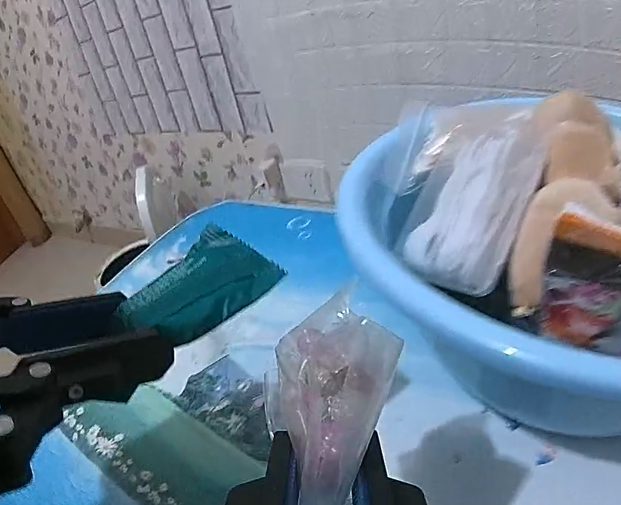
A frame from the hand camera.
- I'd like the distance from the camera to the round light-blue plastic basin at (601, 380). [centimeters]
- 11.1 centimeters.
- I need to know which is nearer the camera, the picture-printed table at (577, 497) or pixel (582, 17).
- The picture-printed table at (577, 497).
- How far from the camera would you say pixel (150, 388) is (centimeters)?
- 28.3 centimeters.
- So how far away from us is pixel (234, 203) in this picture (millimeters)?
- 475 millimeters.
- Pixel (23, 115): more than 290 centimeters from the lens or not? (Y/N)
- N.
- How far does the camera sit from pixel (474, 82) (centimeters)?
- 65.6 centimeters.
